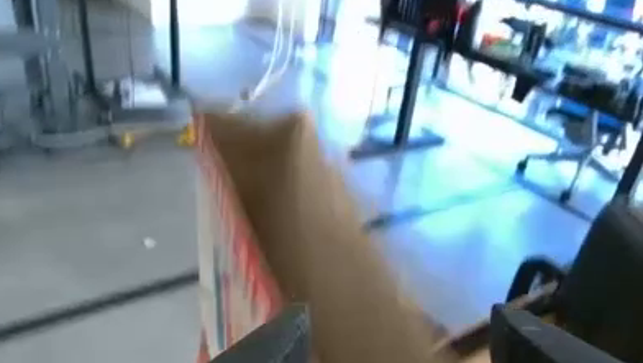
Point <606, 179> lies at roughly 3.18 m from the camera.
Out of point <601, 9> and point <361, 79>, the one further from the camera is point <361, 79>.
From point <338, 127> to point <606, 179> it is 1.70 m.
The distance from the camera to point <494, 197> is 2.89 m.
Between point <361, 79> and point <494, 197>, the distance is 1.87 m.
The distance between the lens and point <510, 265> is 2.31 m.
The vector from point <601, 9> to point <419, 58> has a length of 1.28 m.
